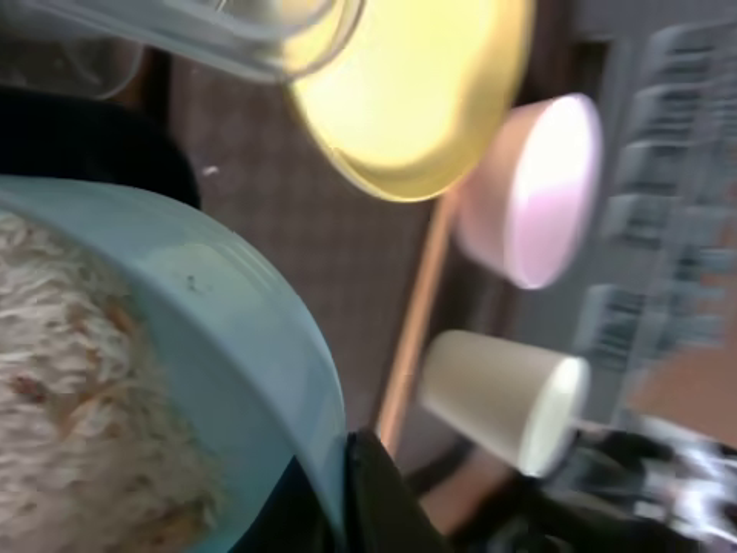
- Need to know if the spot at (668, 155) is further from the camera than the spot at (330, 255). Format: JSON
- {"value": true}
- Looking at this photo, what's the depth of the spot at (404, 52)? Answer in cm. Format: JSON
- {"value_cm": 25.0}
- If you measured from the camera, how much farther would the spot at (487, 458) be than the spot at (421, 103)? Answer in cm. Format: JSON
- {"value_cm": 19.7}
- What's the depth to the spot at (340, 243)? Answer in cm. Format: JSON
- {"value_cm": 25.0}
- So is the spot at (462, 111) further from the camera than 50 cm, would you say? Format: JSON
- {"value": false}
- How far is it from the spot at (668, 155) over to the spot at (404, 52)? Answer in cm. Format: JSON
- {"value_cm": 23.1}
